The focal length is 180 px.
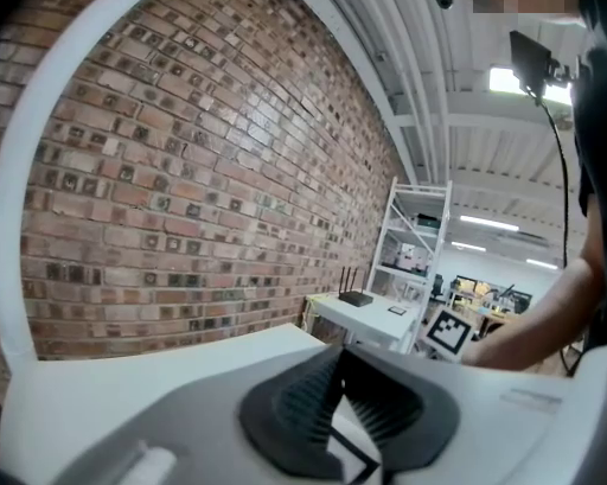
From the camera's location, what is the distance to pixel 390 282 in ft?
6.59

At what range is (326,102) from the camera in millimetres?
918

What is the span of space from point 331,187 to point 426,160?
1693mm

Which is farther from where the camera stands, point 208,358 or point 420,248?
point 420,248

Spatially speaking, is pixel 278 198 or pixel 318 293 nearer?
pixel 278 198

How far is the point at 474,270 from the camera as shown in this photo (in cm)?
300.6

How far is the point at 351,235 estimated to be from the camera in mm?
1449

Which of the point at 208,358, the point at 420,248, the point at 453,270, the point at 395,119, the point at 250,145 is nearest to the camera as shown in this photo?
the point at 208,358

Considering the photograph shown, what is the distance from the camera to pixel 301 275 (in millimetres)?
1070

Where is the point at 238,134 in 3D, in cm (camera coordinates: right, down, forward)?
(-25.7, -41.5, 63.8)

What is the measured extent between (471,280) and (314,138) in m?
4.56

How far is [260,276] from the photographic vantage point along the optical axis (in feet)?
2.79

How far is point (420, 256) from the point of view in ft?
5.96

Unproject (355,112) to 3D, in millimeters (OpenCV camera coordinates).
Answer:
(347, -975, 1139)

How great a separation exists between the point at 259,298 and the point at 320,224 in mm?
568

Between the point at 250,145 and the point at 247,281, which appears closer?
the point at 250,145

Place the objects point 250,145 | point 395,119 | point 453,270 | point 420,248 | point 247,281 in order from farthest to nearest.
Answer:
point 453,270 → point 420,248 → point 395,119 → point 247,281 → point 250,145

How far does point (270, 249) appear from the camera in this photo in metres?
0.87

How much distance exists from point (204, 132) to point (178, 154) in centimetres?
11.9

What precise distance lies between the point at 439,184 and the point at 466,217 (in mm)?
1154

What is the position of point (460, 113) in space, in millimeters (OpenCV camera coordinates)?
(1374, -1249, 1075)

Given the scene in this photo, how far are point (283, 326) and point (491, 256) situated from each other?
15.996ft

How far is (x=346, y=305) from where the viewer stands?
1.07 metres
